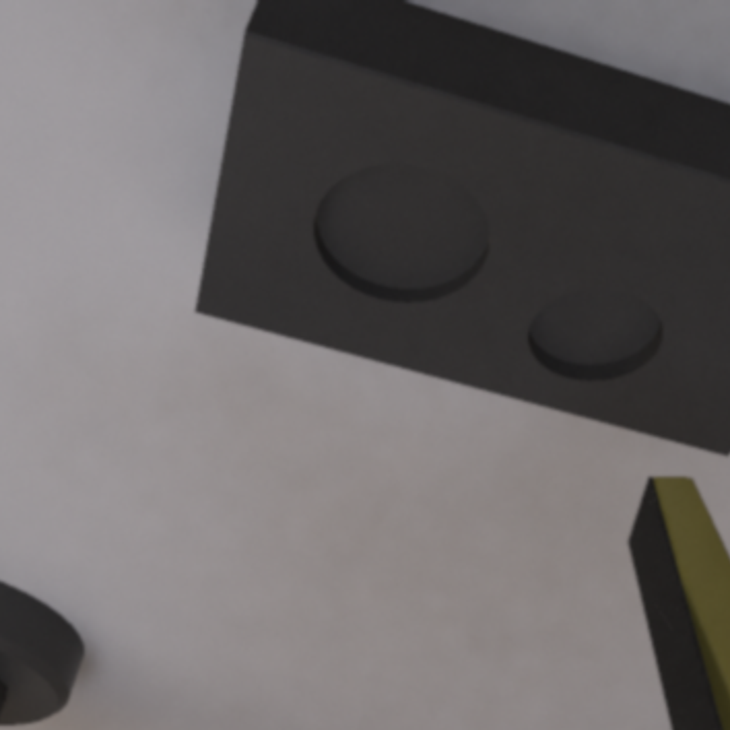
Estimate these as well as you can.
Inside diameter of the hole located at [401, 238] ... 29 millimetres
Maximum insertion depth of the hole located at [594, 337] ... 4 millimetres
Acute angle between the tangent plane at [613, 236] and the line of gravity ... 90°
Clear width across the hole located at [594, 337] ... 23 millimetres
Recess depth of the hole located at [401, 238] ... 4 millimetres
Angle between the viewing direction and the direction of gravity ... 48°
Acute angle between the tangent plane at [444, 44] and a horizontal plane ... 90°
